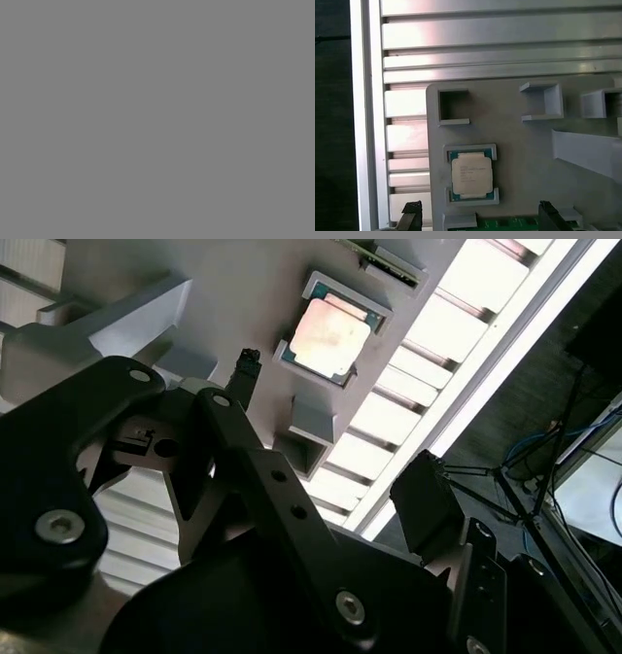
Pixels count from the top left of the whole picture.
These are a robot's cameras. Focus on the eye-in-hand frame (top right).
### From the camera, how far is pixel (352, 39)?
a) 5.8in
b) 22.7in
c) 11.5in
c)

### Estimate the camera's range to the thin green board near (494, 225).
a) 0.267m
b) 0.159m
a)

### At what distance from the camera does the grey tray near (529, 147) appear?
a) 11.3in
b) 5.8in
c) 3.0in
a)

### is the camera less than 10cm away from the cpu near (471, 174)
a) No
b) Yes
a)

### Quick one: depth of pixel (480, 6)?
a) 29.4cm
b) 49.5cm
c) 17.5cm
a)

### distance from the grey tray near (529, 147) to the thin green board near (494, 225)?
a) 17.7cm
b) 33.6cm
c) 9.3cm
c)

